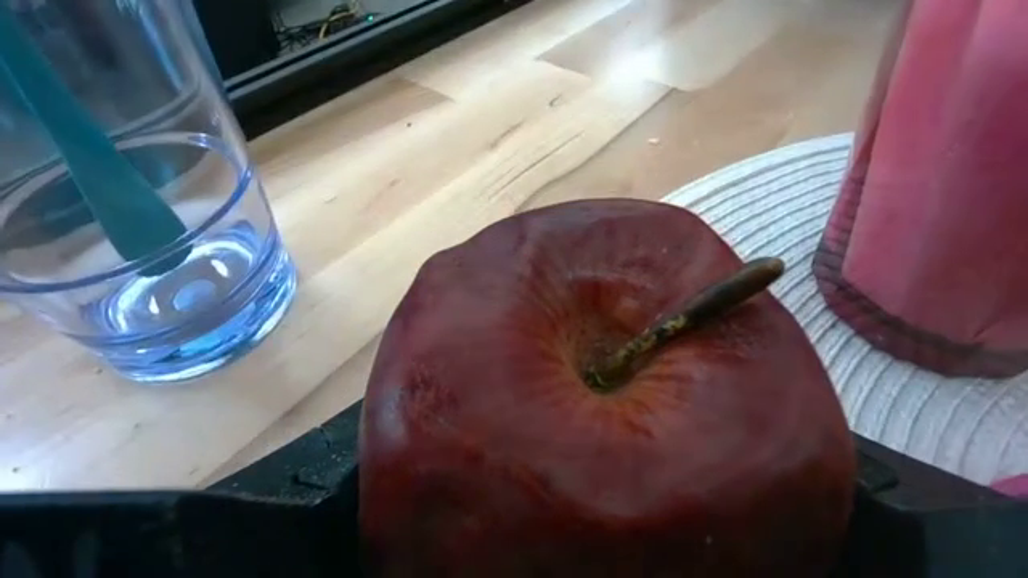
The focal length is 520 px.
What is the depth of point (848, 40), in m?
0.265
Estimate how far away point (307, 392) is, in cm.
14.4
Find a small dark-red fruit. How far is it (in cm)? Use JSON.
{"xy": [603, 419], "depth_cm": 6.0}
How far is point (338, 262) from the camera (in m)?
0.177
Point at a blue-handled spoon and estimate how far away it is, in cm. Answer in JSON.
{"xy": [81, 129], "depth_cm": 9.8}
